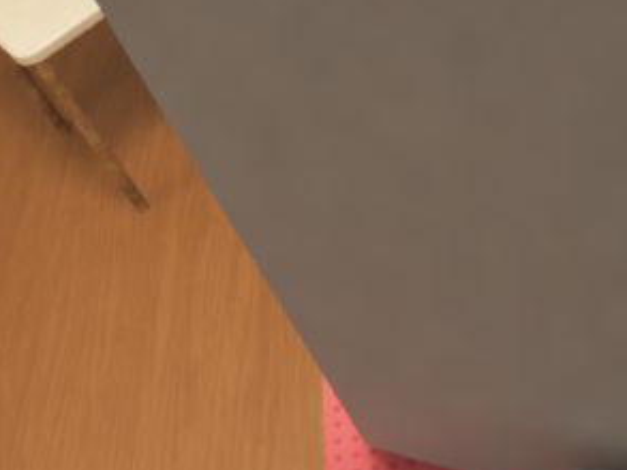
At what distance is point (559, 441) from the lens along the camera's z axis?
589mm

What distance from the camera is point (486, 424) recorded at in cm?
61.4

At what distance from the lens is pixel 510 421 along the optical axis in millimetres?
595

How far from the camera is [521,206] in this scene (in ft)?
1.322

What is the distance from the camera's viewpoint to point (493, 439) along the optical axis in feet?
2.067
